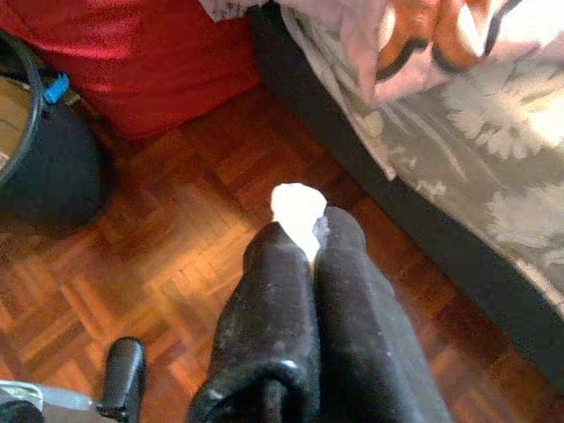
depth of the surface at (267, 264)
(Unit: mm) That's 65mm.
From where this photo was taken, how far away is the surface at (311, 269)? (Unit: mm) 70mm or so.
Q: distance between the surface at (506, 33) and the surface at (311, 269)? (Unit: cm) Somewhere around 21.0cm.
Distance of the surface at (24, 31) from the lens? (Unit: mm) About 395mm from the camera.
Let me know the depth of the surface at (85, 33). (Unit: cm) Approximately 40.8cm.
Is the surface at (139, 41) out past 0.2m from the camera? Yes.
